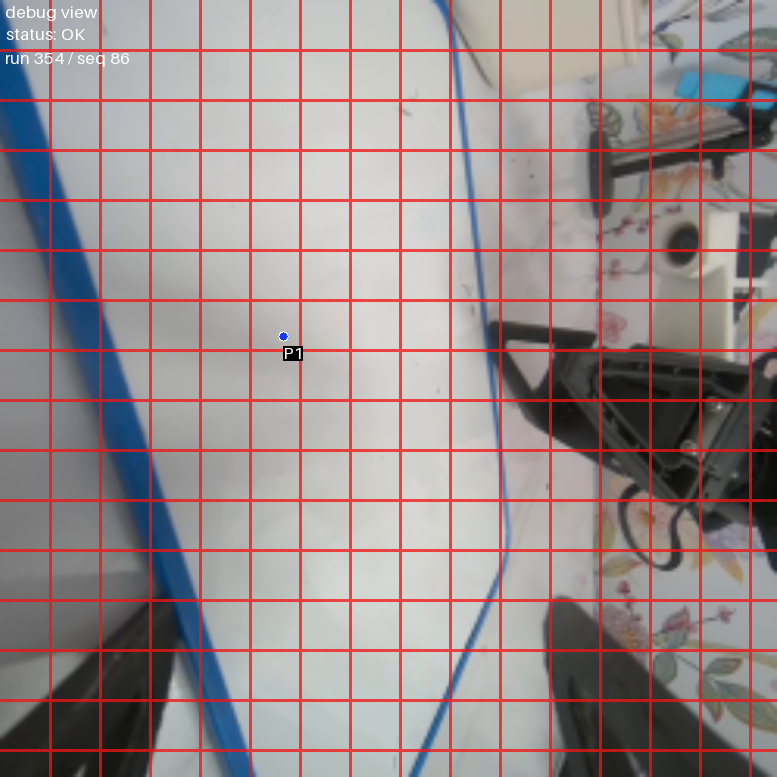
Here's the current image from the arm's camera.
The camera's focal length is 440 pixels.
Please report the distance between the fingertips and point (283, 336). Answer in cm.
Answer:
~7.1 cm
